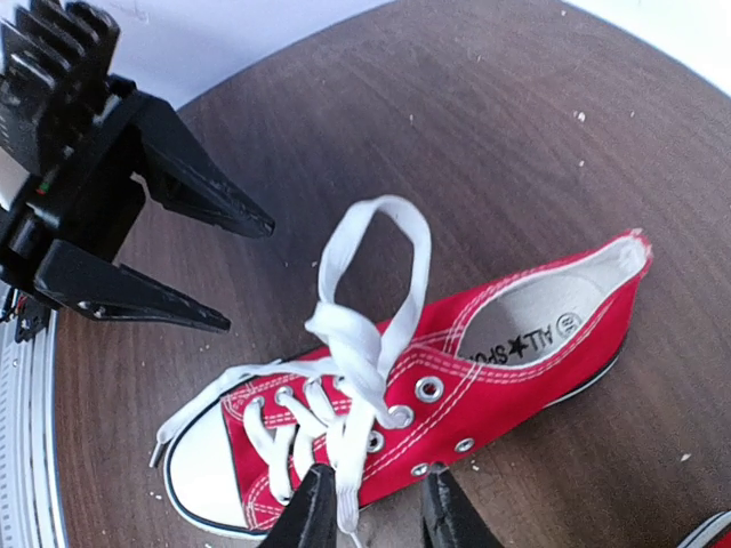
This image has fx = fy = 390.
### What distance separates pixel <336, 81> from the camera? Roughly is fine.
It's about 37 centimetres away.

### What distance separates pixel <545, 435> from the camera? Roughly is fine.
It's about 17 centimetres away.

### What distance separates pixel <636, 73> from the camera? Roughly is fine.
It's about 27 centimetres away.

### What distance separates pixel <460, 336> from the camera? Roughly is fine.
It's about 14 centimetres away.

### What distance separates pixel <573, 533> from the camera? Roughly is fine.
It's about 14 centimetres away.

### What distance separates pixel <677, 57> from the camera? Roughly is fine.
It's about 28 centimetres away.

